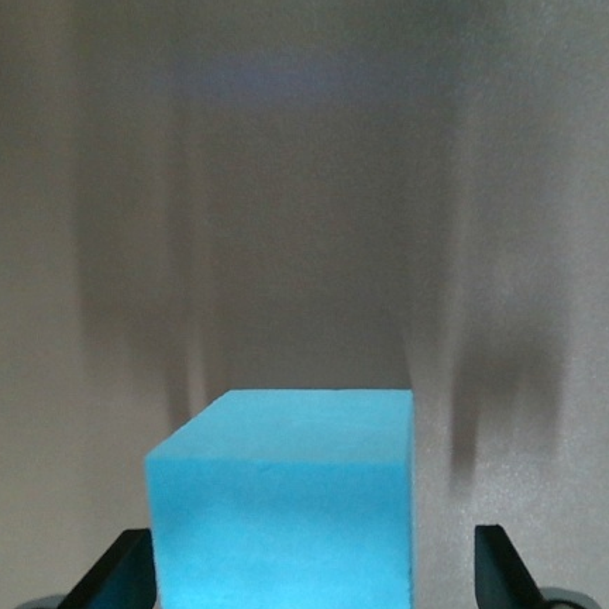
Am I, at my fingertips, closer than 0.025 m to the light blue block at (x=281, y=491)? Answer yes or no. No
